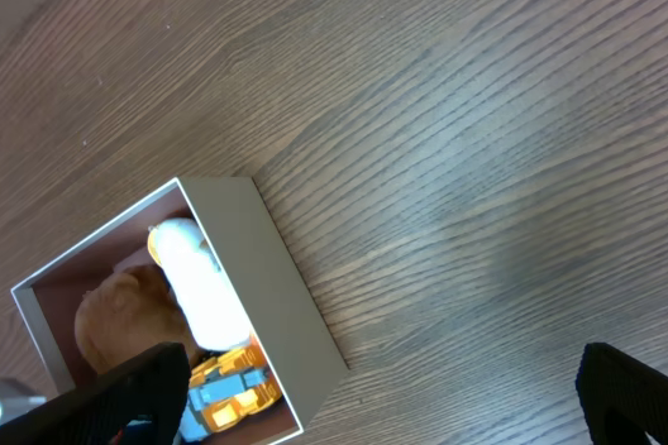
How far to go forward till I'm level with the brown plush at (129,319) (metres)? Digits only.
0.193

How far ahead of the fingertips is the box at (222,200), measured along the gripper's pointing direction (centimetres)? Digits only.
21.5

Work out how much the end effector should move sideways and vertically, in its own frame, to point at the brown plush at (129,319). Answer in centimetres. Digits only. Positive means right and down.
(-20.2, 14.2)

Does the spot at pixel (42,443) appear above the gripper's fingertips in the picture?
no

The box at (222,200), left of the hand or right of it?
left

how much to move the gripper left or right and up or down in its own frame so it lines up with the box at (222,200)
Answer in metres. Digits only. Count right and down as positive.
(-0.119, 0.047)

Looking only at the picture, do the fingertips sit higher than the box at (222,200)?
no

